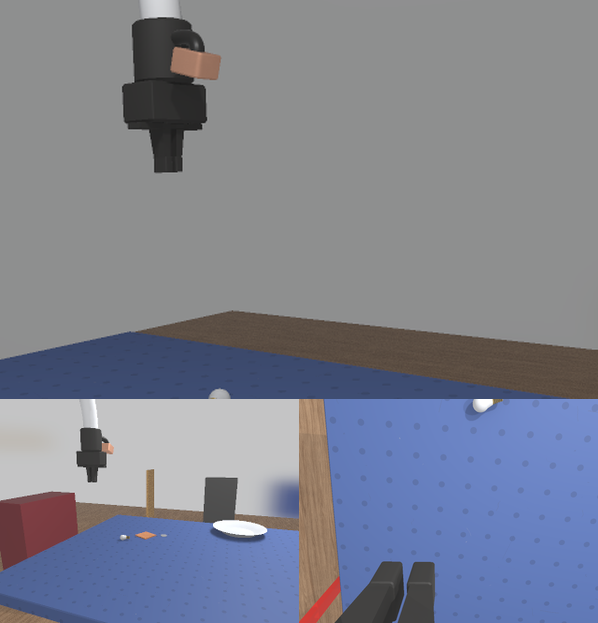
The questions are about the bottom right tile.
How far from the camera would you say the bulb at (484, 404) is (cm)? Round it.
About 25 centimeters.
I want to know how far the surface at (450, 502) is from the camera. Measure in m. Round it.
About 0.31 meters.
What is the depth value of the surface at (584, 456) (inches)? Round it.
About 11 inches.
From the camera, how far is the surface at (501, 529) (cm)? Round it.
About 32 centimeters.
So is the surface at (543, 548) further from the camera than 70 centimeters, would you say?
Nope.
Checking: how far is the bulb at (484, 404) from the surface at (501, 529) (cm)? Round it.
About 17 centimeters.
